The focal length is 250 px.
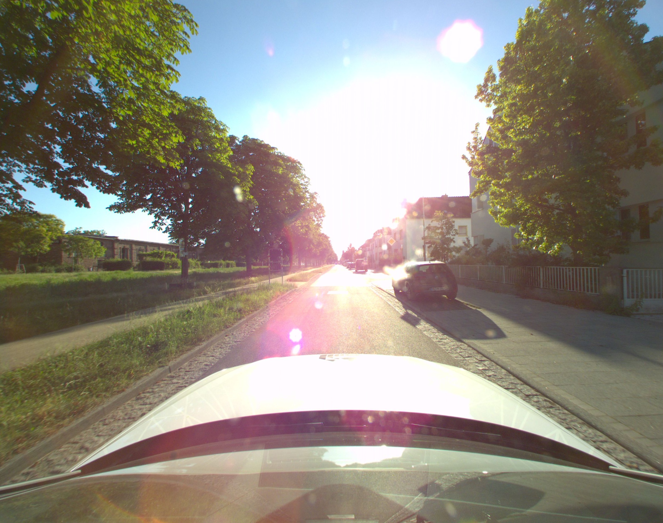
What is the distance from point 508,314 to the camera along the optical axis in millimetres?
6456

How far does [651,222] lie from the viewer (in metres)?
6.96

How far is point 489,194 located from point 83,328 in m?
11.5

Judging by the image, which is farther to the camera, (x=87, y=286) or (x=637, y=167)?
(x=87, y=286)

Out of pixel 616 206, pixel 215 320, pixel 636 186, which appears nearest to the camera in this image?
pixel 215 320

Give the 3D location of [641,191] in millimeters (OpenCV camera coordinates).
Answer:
(9611, -2127, 7818)

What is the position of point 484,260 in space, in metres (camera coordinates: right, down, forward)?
(7.73, 0.01, 12.90)

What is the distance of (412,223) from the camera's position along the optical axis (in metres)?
35.8

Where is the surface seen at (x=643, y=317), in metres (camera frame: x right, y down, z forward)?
(6.96, 1.30, 5.62)

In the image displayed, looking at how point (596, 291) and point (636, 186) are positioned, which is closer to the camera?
point (596, 291)

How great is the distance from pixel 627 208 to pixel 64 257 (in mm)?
65007

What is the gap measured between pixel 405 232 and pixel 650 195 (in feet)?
94.8

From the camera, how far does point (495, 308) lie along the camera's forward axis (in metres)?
7.18

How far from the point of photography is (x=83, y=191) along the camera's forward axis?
24.4ft

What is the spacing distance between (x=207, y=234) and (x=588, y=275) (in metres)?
21.8

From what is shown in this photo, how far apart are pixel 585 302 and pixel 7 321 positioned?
13.8 metres

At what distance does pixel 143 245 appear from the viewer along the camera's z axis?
58.8 m

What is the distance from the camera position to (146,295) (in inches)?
352

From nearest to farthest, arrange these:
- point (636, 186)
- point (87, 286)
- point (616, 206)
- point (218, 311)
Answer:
point (218, 311) < point (616, 206) < point (636, 186) < point (87, 286)

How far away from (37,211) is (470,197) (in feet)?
51.7

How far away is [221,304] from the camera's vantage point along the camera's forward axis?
7705 mm

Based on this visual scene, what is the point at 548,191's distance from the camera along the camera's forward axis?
708cm

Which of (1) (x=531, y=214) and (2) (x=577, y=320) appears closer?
(2) (x=577, y=320)
